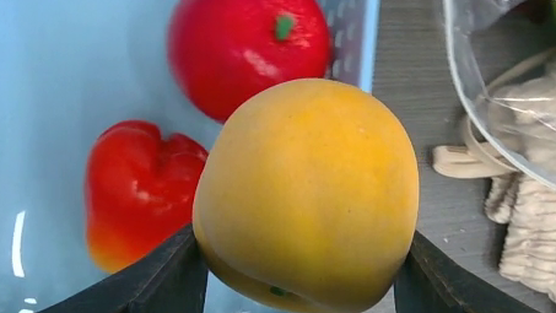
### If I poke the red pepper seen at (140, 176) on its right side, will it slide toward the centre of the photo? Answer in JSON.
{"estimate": "no"}

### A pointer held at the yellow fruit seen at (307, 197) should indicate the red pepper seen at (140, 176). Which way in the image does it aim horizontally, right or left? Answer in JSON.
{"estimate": "left"}

